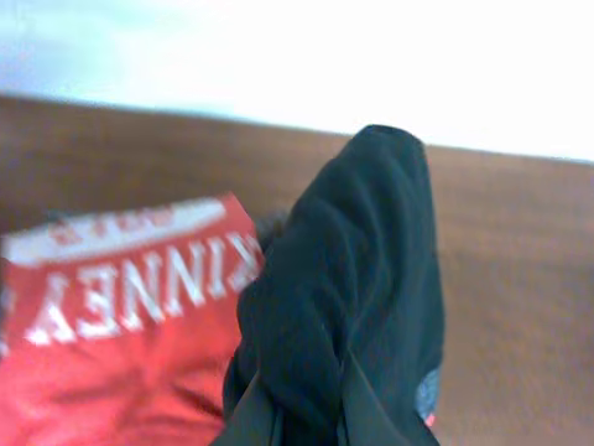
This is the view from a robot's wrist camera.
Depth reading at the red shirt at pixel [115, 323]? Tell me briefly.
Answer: The camera is 24.9 centimeters from the red shirt at pixel [115, 323].
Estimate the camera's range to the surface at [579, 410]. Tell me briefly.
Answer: I'd say 34.0 centimeters.
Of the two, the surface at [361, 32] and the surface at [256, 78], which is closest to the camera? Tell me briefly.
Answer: The surface at [361, 32] is closer to the camera.
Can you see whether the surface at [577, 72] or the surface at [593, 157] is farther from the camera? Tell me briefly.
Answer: The surface at [593, 157] is the more distant one.
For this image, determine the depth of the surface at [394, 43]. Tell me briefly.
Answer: Somewhere near 38.4 centimeters.
